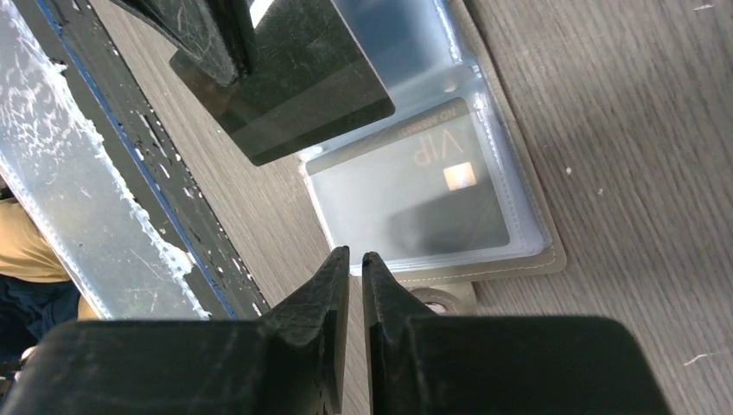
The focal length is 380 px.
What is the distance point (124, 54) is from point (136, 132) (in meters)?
0.059

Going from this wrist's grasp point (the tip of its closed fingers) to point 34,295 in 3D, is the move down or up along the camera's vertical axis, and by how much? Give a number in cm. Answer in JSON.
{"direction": "down", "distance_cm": 15.7}

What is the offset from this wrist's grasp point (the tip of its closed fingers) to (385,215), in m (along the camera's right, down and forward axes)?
(0.013, -0.017, 0.009)

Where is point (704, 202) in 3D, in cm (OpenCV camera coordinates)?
(9.8, -0.3, 10.6)

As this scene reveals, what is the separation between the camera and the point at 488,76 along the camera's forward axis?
0.123 meters

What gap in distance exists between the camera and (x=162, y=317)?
43.9cm

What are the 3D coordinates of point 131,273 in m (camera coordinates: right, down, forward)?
(-0.271, 0.072, 0.437)

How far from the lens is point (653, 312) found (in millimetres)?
127

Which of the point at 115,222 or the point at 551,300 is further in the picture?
the point at 115,222

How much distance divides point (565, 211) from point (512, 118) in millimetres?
37

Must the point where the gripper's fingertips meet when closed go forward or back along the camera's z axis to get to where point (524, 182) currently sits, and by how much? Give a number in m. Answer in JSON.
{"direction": "back", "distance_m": 0.019}

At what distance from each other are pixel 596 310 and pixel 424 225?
0.232 feet

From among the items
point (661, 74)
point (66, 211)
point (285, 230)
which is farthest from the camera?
point (66, 211)

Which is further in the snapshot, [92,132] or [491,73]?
[92,132]

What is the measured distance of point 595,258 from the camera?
131 millimetres

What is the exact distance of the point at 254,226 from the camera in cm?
24.8

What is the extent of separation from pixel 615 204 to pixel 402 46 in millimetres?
86

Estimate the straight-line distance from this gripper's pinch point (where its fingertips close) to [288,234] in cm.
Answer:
9.2

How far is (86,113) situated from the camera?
0.317 metres

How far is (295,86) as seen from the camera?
12.1cm

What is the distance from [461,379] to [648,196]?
0.381ft

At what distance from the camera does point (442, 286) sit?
167 millimetres

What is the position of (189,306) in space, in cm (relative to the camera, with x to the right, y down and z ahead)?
(-17.1, 9.4, 37.0)

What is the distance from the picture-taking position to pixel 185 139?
252 millimetres

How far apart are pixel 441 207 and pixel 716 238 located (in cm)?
8.1

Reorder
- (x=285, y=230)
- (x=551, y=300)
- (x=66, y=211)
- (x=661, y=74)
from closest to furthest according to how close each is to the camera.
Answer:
(x=661, y=74) < (x=551, y=300) < (x=285, y=230) < (x=66, y=211)

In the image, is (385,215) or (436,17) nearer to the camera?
(436,17)
